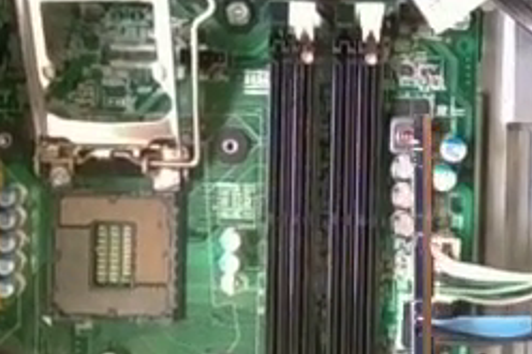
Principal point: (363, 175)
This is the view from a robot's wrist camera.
Question: Roughly where is the square processor socket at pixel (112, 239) relative to the camera, in cm? Use x right, y down, z forward for the axes and give x, y, z.
Answer: [-8.3, 2.1, 27.9]

